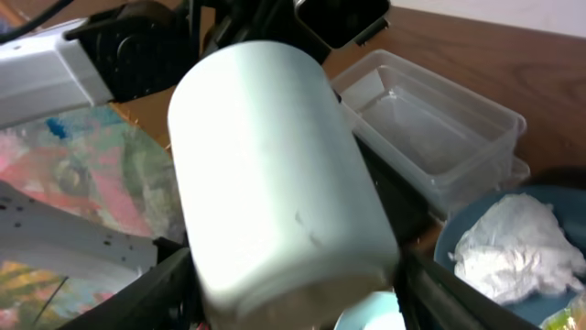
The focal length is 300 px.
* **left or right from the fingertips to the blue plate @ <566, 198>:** right
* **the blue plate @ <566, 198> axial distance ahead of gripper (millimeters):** 201
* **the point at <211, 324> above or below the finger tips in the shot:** below
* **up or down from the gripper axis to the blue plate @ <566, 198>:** down
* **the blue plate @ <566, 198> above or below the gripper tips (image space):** above
